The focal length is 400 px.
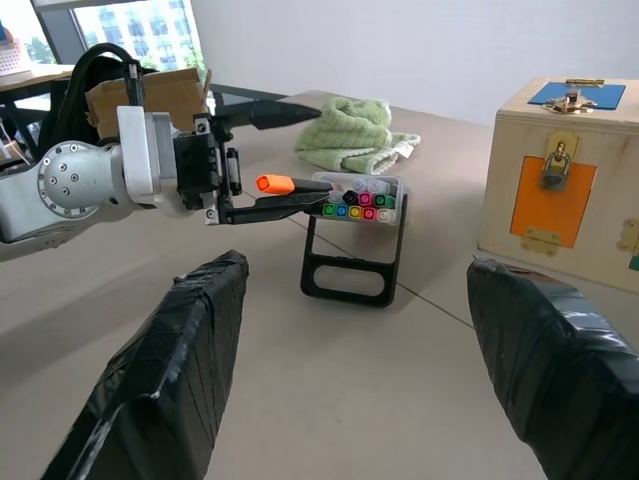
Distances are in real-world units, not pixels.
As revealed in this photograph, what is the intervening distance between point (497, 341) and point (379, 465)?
17.1cm

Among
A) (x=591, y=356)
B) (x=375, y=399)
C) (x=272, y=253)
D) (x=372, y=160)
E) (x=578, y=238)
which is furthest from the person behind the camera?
(x=372, y=160)

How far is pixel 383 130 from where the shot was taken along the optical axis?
524 millimetres

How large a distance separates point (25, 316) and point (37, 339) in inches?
1.69

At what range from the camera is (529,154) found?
29.8 centimetres

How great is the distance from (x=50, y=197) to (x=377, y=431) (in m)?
0.265

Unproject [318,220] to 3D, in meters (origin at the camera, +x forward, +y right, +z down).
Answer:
(0.440, 0.003, -0.022)

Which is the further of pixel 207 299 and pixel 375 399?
pixel 375 399

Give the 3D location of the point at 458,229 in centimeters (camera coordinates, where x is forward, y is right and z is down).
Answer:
(39.4, 14.4, -1.1)

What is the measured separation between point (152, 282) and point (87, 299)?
0.060m

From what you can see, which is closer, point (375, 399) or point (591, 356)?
point (591, 356)

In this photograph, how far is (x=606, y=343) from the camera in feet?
0.197

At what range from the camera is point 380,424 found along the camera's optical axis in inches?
9.40

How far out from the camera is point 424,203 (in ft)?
1.463

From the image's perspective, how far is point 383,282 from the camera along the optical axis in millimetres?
334

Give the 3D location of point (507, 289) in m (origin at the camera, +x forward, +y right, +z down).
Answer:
(0.080, 0.040, 0.010)

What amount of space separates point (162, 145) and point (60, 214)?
0.094m

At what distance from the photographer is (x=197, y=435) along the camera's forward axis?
0.066 m

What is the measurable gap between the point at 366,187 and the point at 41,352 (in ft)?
0.972

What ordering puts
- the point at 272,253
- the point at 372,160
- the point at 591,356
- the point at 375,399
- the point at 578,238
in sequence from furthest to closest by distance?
1. the point at 372,160
2. the point at 272,253
3. the point at 578,238
4. the point at 375,399
5. the point at 591,356

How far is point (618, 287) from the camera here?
30.6 centimetres

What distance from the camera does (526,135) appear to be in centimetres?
29.3

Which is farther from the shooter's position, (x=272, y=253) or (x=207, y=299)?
(x=272, y=253)
